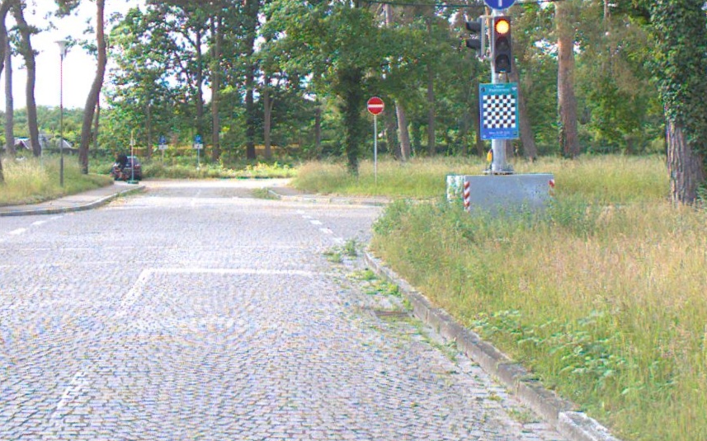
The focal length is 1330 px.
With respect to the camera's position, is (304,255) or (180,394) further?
(304,255)

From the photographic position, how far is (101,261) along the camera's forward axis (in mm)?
19026

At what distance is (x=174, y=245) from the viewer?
22.1 meters

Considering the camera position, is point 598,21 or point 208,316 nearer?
point 208,316

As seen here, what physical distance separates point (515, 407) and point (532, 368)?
39.1 inches

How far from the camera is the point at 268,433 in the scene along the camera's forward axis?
7448 millimetres

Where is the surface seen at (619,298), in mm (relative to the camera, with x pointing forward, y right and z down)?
(9566, 1874, 523)

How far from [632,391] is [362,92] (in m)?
43.6

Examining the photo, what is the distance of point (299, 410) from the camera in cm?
814

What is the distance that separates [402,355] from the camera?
10756mm

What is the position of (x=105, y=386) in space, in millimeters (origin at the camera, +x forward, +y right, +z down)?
(8720, -1628, 1037)

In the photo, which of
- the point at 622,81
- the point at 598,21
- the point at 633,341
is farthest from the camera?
the point at 598,21

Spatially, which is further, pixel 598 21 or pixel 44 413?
pixel 598 21

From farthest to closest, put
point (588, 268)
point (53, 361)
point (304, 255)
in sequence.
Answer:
point (304, 255)
point (588, 268)
point (53, 361)

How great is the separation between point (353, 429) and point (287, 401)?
2.81 feet

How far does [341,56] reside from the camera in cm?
4844

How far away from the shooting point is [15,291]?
592 inches

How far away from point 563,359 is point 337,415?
2.03m

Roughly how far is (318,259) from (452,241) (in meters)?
3.74

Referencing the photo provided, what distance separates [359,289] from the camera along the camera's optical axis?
1568 centimetres

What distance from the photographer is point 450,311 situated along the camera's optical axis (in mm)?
13087

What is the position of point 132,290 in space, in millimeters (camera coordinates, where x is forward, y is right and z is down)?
(14793, -2464, 746)

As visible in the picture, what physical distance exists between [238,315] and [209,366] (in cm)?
301
